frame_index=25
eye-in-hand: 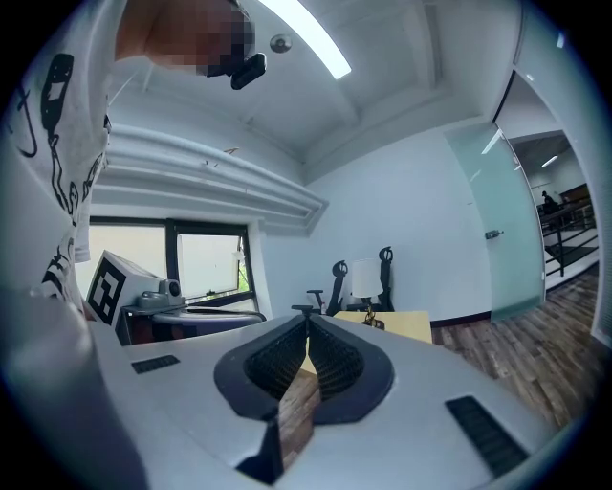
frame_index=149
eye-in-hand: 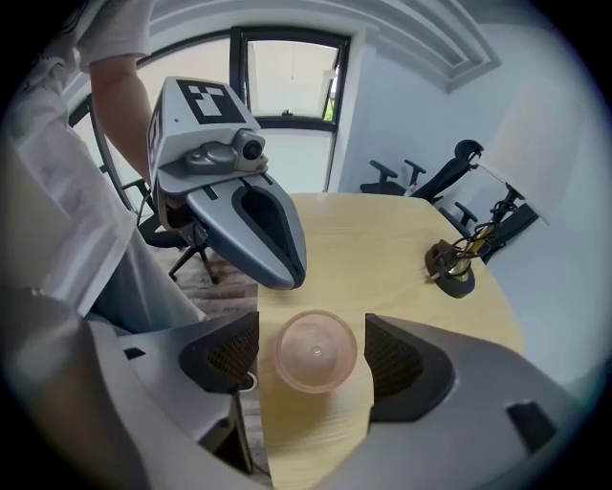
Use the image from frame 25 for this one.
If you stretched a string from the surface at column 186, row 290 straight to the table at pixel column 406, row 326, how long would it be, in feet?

6.6

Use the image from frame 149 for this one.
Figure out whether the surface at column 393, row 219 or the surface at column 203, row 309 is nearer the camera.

surface at column 393, row 219

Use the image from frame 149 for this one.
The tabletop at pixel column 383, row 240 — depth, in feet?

1.0

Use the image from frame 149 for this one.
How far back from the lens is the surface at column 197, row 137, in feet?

0.3

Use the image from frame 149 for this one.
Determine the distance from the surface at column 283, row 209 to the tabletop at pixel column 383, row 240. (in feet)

0.8

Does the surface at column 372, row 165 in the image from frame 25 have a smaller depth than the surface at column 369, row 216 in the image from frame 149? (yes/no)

no

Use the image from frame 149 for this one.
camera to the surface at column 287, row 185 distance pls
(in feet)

5.0

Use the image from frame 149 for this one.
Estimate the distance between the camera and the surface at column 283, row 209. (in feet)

0.5

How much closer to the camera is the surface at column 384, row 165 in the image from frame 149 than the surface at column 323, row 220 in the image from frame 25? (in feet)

3.5

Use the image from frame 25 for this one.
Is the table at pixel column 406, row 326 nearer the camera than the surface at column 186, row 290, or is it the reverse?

table at pixel column 406, row 326

